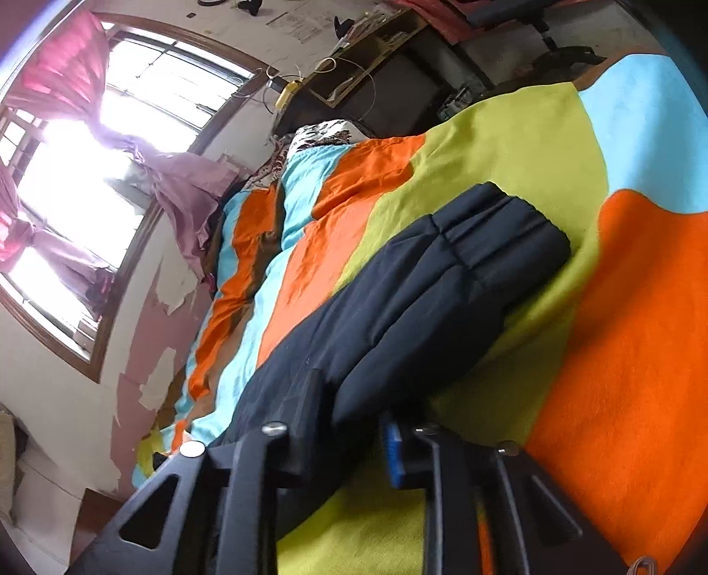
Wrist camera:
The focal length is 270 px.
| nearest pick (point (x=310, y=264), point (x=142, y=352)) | point (x=310, y=264) |
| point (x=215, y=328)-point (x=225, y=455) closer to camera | point (x=225, y=455) |
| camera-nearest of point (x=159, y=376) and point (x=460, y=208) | point (x=460, y=208) |
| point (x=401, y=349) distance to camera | 86mm |
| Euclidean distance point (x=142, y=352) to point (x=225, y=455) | 1338mm |
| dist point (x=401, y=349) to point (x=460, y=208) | 67mm |
